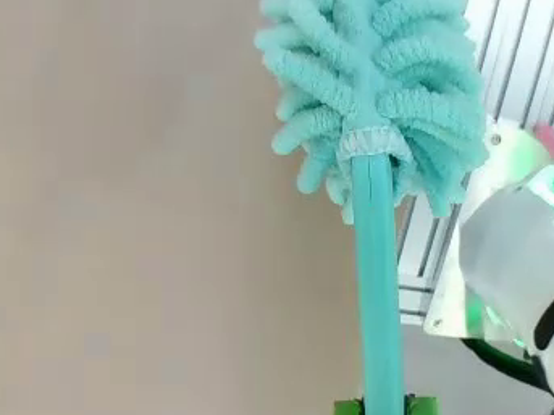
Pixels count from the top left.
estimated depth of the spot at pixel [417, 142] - 5.6 inches
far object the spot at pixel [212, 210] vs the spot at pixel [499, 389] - The spot at pixel [499, 389]
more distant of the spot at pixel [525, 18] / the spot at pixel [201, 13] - The spot at pixel [525, 18]
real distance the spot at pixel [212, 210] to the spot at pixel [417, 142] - 11.3 inches
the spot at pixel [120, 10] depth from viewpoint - 14.3 inches
